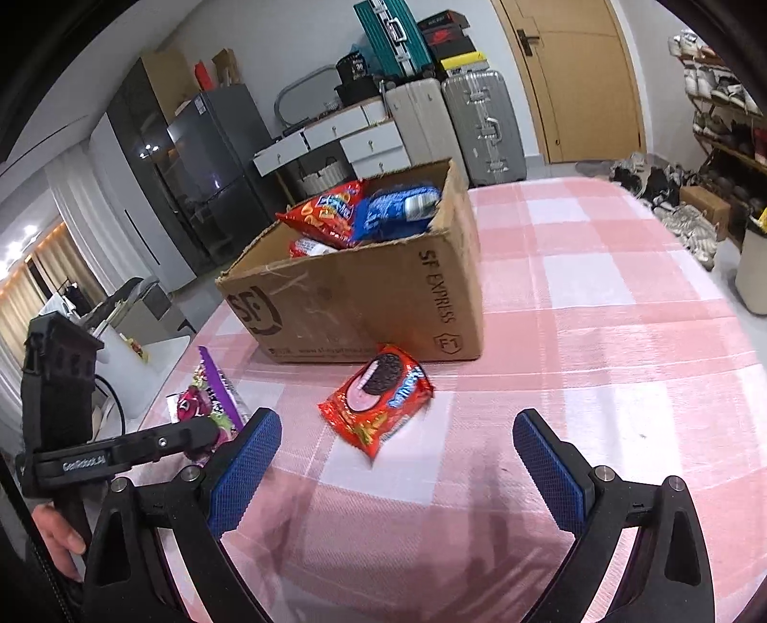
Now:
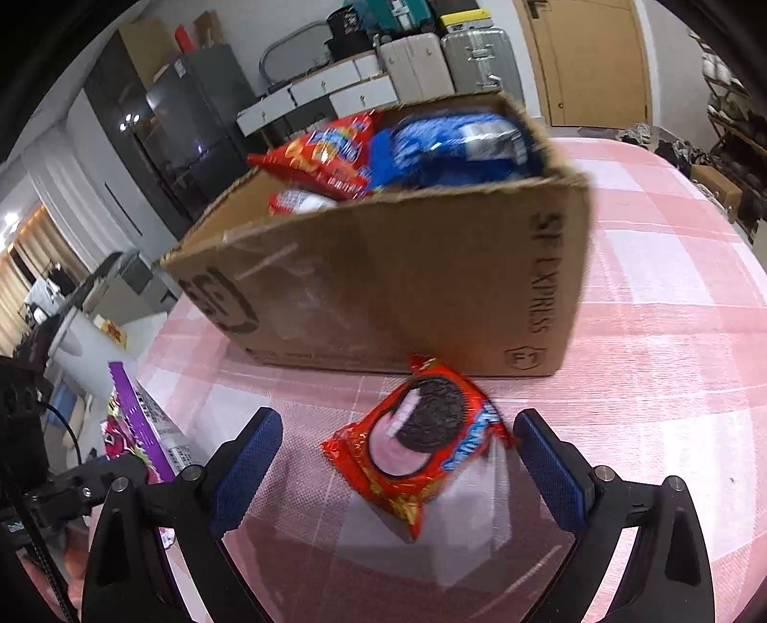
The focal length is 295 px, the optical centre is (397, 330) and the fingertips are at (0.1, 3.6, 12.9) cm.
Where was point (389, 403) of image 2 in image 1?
[361, 371]
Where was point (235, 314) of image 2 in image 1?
[266, 320]
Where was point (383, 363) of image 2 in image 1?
[362, 353]
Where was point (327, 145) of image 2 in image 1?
[329, 207]
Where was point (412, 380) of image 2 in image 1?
[375, 357]
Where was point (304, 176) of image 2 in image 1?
[314, 229]
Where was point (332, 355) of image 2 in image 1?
[329, 349]
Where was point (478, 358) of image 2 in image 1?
[418, 344]
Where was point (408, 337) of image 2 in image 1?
[374, 331]
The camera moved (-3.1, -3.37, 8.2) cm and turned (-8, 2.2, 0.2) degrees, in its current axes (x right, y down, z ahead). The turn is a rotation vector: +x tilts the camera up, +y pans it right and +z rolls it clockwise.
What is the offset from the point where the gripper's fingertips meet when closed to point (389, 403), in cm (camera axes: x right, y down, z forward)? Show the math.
Same point in image 1: (361, 371)
Lens distortion: small
Without the rotation = (361, 371) rotated by (8, -2.2, -0.2) degrees = (350, 330)
Shift in y = 330 - 403 = -73 px
Pixels from centre = 330 - 330 = 0 px
Depth = (focal length × move down - pixels from centre × move ahead) / shift = (295 × (-3.37) - 0 × 8.2) / (-73) = (-994.15 - 0) / (-73) = -994.15 / (-73) = 13.6 cm
Right of the camera = (x - centre x) × depth / focal length = (389 - 397) × 13.6 / 295 = -0.4 cm
Down from the camera = (y - centre y) × depth / focal length = (403 - 330) × 13.6 / 295 = 3.4 cm
From the fingertips = (right, down, depth) - fingertips = (-0.4, 3.4, 13.6) - (0.1, 3.6, 12.9) = (-0.5, -0.2, 0.7) cm
Would closing now pinch that exact spot? maybe
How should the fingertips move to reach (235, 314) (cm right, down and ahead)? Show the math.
Same point in image 1: (266, 320)
Lens distortion: large, but it mostly cancels out here
Without the rotation = (266, 320) rotated by (8, -2.2, -0.2) degrees = (250, 278)
Shift in y = 278 - 314 = -36 px
Pixels from centre = 278 - 330 = -52 px
Depth = (focal length × move down - pixels from centre × move ahead) / shift = (295 × (-3.37) - (-52) × 8.2) / (-36) = (-994.15 - (-426.4)) / (-36) = -567.75 / (-36) = 15.8 cm
Right of the camera ≈ -9.7 cm
Down from the camera ≈ -1.0 cm
From the fingertips = (right, down, depth) - fingertips = (-9.7, -1.0, 15.8) - (0.1, 3.6, 12.9) = (-9.8, -4.6, 2.9) cm
Would closing now pinch that exact spot? no
